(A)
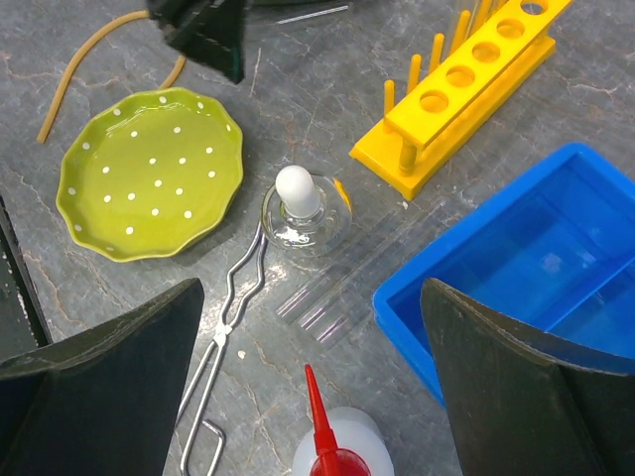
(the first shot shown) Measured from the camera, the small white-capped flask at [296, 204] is 11 inches away.
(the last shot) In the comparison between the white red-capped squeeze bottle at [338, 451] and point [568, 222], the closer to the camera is the white red-capped squeeze bottle at [338, 451].
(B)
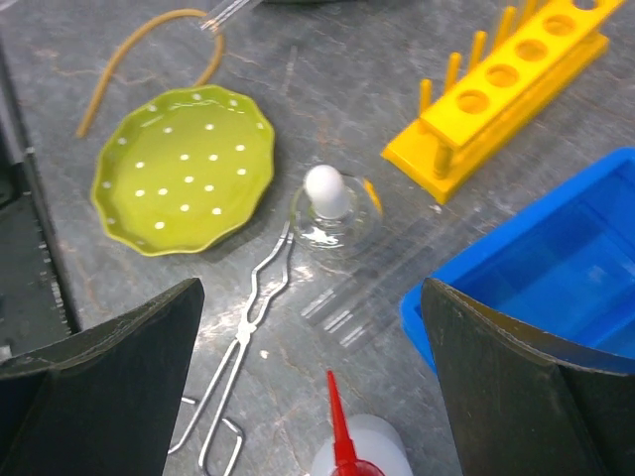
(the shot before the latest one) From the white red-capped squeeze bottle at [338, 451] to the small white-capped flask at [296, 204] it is 6 inches.
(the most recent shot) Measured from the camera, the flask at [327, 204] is 11 inches away.
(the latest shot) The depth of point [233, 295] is 14 inches.
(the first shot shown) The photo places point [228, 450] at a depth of 12 inches.
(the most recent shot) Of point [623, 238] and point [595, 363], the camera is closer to point [595, 363].
